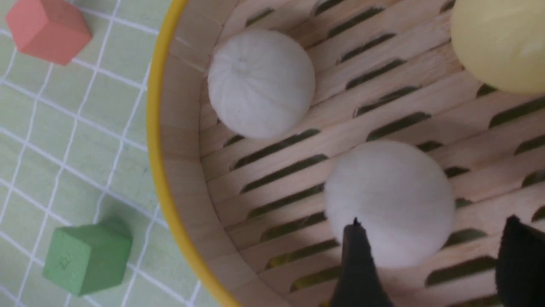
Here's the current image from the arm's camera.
<question>depth check: the spot at (85, 288) vs the spot at (334, 241), which is farther
Use a full sentence.</question>
<answer>In this photo, of the spot at (85, 288) and the spot at (334, 241), the more distant one is the spot at (85, 288).</answer>
<question>How far does the spot at (527, 20) lie from the point of view of this shot? Use a full sentence.</question>
<answer>Seen from the camera, the spot at (527, 20) lies at a depth of 139 millimetres.</answer>
<question>camera to the spot at (246, 126) distance pls
Use a full sentence.</question>
<answer>The distance from the camera to the spot at (246, 126) is 184 millimetres.</answer>
<question>what depth is the spot at (388, 281) at
Use a full sentence.</question>
<answer>The spot at (388, 281) lies at roughly 188 millimetres from the camera.</answer>
